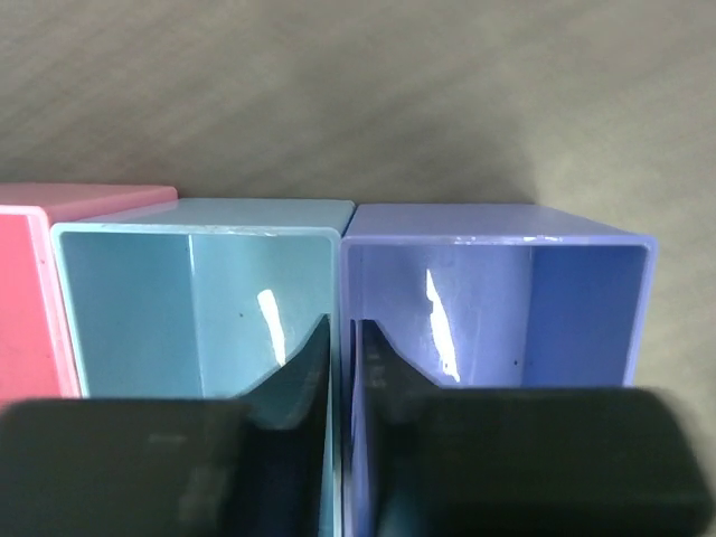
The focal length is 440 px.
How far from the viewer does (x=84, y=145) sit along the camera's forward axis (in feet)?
0.59

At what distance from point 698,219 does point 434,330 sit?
109mm

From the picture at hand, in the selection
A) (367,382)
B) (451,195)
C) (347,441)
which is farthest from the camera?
(451,195)

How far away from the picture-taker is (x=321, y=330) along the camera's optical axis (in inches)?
5.04

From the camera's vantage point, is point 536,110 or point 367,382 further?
point 536,110

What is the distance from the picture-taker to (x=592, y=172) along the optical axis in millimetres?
163

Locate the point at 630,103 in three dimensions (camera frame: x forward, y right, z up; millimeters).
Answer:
(156, 97, 60)

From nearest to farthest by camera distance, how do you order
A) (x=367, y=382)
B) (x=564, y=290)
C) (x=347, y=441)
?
1. (x=367, y=382)
2. (x=347, y=441)
3. (x=564, y=290)

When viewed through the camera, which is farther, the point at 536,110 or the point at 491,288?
the point at 491,288

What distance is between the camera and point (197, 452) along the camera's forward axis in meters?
0.03

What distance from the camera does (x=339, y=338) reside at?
11.5cm

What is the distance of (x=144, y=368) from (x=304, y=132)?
0.11 meters

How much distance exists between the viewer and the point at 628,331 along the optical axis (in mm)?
114

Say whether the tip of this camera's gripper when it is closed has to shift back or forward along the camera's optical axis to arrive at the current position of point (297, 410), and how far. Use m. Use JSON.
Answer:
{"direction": "back", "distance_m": 0.077}

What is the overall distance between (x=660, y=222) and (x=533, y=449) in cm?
17.1

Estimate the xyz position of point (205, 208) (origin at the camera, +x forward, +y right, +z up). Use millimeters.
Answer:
(153, -54, 22)

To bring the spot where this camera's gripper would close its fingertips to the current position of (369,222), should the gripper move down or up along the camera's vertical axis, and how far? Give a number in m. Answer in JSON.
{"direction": "up", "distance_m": 0.033}

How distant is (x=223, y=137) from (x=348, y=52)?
0.06 meters

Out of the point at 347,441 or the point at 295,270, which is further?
the point at 295,270

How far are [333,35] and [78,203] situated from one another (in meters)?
0.10

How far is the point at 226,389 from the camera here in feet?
0.67

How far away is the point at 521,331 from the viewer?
0.19 meters

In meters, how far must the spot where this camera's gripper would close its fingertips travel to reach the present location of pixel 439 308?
0.05

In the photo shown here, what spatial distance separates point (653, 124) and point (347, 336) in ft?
0.45

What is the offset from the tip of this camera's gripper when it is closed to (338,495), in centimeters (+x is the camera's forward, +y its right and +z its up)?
(-2.7, -0.2, -4.5)

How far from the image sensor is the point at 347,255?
109 millimetres

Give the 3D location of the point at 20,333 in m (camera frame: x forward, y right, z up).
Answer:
(0.200, -0.156, -0.029)
